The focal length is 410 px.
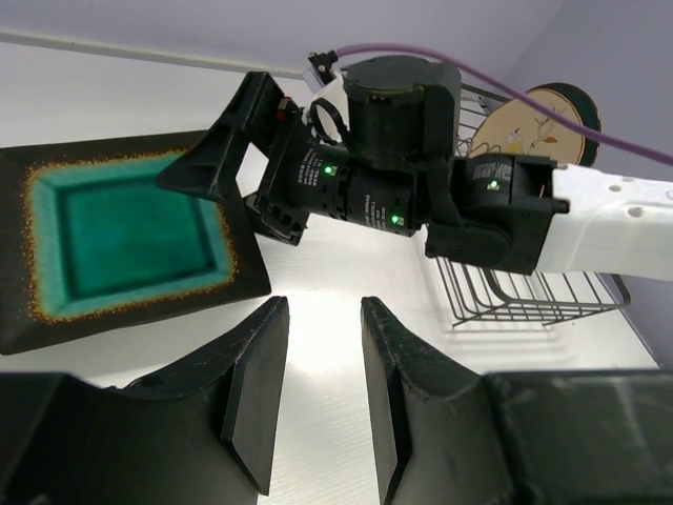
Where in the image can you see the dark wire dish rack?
[526, 300]

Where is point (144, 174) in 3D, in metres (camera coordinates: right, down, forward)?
(-0.191, -0.083, 0.402)

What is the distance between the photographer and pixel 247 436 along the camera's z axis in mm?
87

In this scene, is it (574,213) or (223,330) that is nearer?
(574,213)

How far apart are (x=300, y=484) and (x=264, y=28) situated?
2.062ft

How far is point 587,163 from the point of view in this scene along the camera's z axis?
55.8 cm

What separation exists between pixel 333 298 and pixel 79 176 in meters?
0.285

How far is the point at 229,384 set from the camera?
0.076 meters

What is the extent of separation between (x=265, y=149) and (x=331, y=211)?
0.230 ft

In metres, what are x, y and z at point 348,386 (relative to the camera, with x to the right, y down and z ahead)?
(0.009, 0.133, 0.427)

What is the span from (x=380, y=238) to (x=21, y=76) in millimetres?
469

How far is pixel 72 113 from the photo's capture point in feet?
1.541

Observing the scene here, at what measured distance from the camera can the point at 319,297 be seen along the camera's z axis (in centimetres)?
47.1

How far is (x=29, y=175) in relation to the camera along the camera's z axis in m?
0.370

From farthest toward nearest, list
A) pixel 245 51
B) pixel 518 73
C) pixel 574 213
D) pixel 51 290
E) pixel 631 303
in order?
pixel 518 73
pixel 631 303
pixel 245 51
pixel 51 290
pixel 574 213

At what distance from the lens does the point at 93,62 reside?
524 millimetres

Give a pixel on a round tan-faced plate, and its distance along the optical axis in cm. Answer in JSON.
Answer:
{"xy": [526, 118], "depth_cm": 63.3}

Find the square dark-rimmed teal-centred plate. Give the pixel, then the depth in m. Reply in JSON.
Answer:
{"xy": [116, 247], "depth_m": 0.360}

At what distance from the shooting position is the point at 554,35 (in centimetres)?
80.5

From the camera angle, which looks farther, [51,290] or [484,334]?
[484,334]
